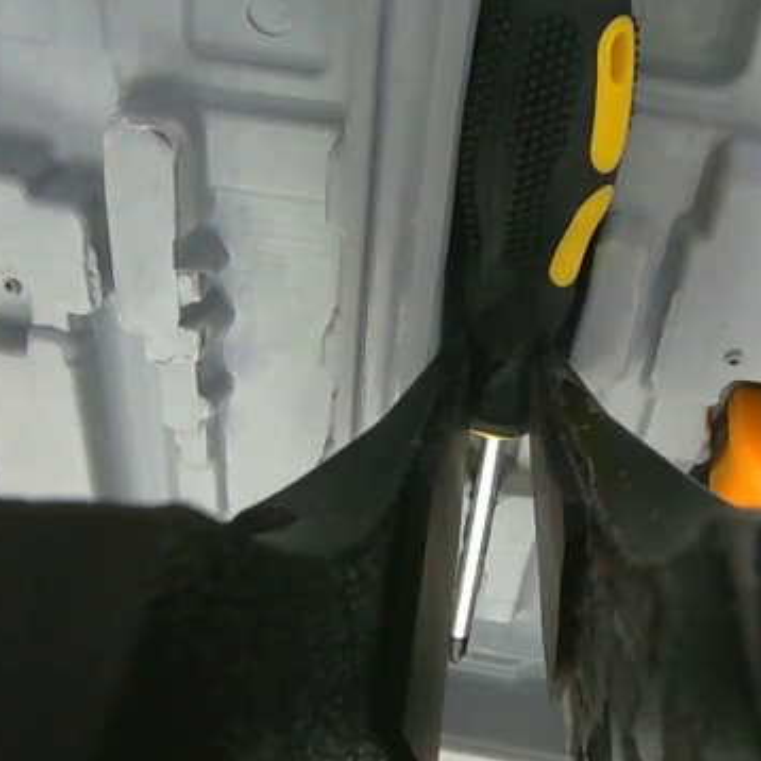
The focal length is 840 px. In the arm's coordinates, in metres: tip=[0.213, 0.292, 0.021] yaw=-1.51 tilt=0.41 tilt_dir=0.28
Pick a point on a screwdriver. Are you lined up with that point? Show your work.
Screwdriver: pixel (553, 52)
Where the gripper would land: (498, 366)
Error right in the picture ≈ 0.010 m
Error up in the picture ≈ 0.059 m
Picture right, in the arm's axes = (cos(yaw), sin(yaw)) = (cos(-1.51), sin(-1.51)) = (0.061, -0.998)
Picture up, in the arm's axes = (-sin(yaw), cos(yaw)) = (0.998, 0.061)
Move = error right × picture right + error up × picture up = 0.010 × (0.061, -0.998) + 0.059 × (0.998, 0.061) = (0.059, -0.006) m
Target = tip + move = (0.213, 0.292) + (0.059, -0.006) = (0.272, 0.286) m
Length of the move = √(0.059² + (-0.006)²) = 0.059 m
Lined up (within 0.02 m)? 0.059 ≥ 0.02, so no
